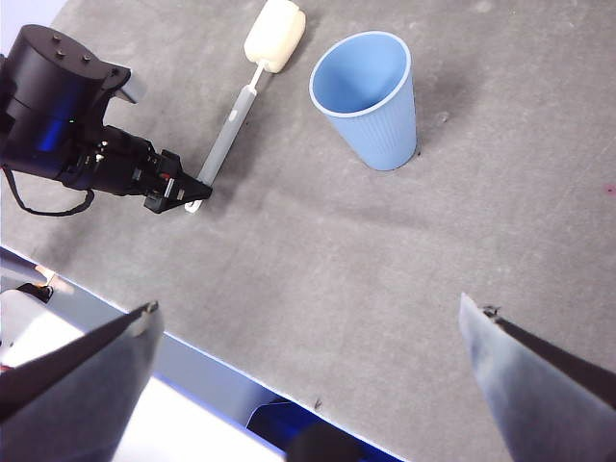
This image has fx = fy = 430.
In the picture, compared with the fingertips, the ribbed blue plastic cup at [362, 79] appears higher.
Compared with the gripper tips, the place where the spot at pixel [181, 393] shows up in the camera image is lower.
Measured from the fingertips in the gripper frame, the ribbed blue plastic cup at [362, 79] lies 0.043 metres right, 0.057 metres up and 0.297 metres forward.
